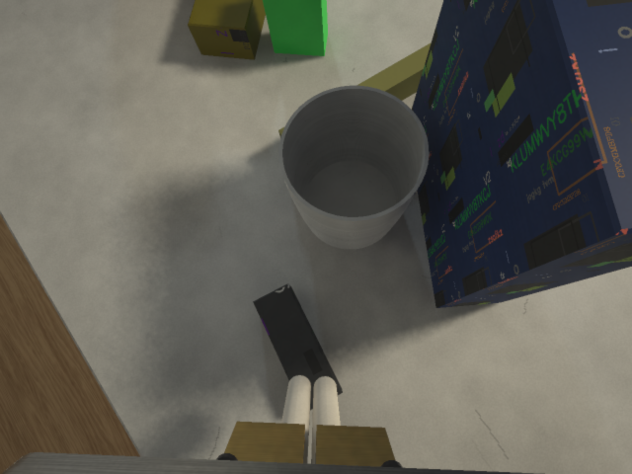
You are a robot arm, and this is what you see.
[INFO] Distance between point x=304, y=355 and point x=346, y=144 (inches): 4
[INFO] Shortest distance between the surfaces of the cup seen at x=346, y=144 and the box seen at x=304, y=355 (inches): 1
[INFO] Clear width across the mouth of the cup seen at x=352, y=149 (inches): 2
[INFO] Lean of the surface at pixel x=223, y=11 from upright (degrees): 90
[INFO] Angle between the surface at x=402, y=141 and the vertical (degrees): 3
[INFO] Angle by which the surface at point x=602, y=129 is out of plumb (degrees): 90
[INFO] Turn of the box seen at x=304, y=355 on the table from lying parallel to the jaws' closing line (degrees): 61
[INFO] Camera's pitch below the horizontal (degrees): 74
